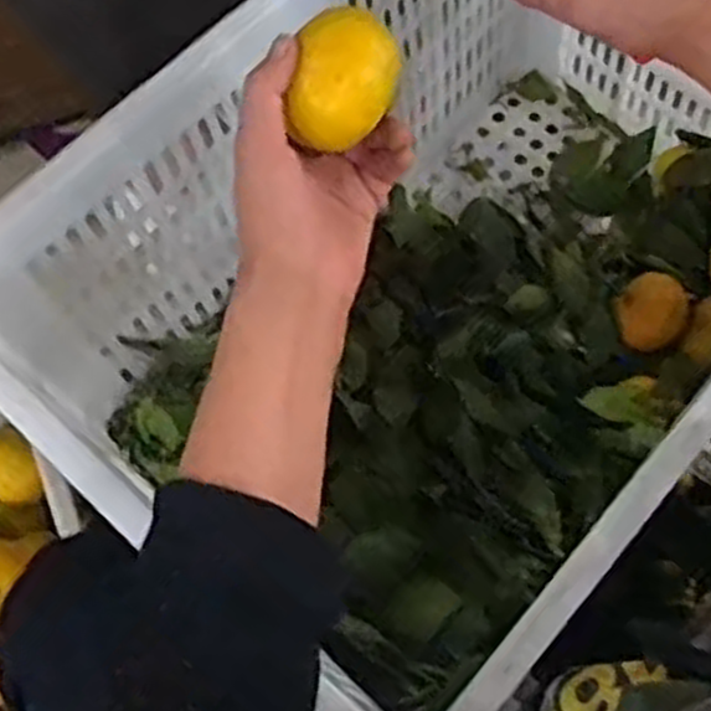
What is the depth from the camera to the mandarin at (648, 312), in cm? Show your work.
Edges: (651, 271), (651, 353)
Actual span across the view ≈ 6.1 cm
Span in pixels = 353 − 271 = 82 px
Focal length ≈ 990 px
Distance from the camera = focal length × actual span / span in pixels = 990 × 6.1 / 82 = 73.6 cm
